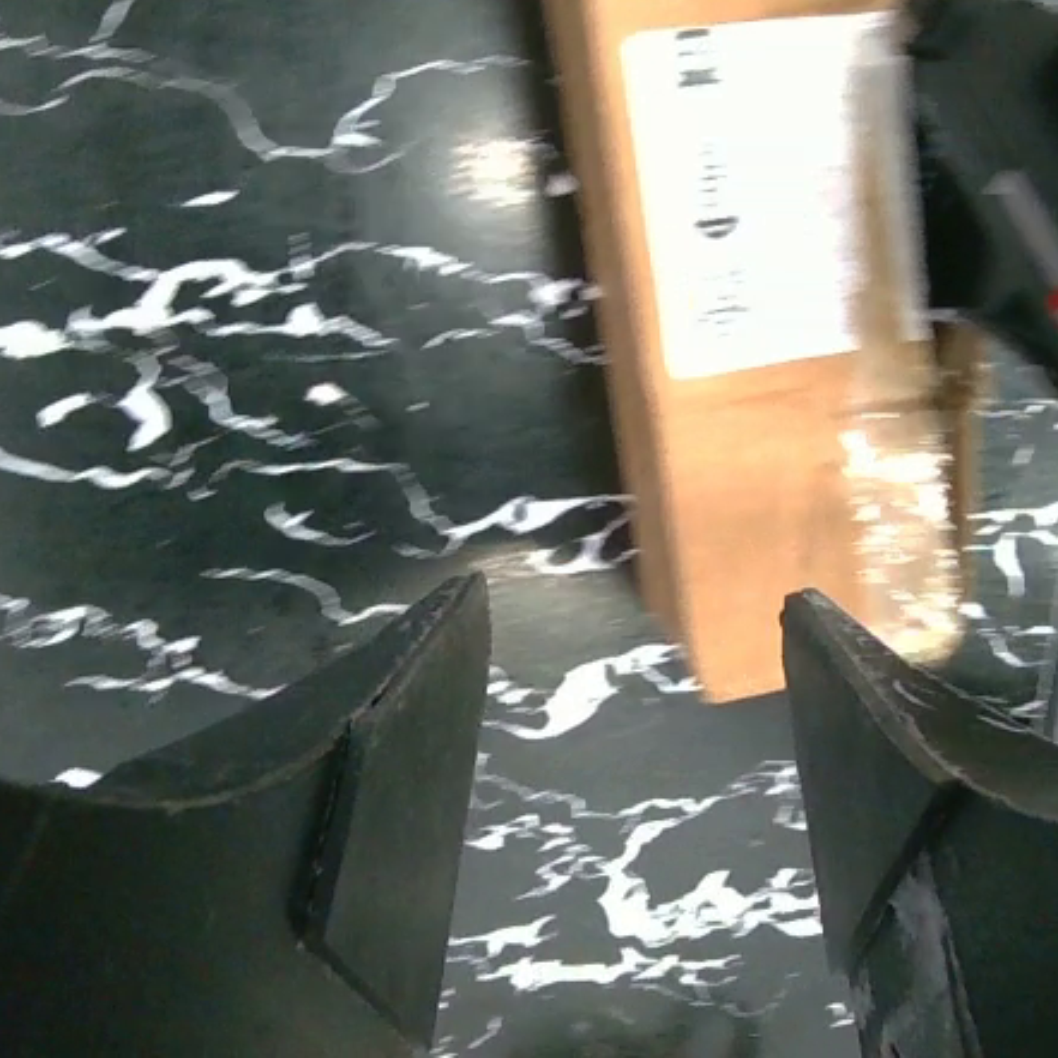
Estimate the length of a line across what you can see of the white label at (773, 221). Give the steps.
Actual size ≈ 7.6 cm
Edges: (755, 21), (786, 360)
Size in the image = √((786 - 755)² + (360 - 21)²) = 340 px
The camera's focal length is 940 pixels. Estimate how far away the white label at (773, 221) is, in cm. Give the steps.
Depth = focal length · actual size / size in the image = 940 · 7.6 / 340 = 21.0 cm
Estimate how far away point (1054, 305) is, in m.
0.177
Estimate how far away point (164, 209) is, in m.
0.249
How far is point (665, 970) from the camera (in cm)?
33.0
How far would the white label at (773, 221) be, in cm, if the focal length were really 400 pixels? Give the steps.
Depth = focal length · actual size / size in the image = 400 · 7.6 / 340 = 8.9 cm
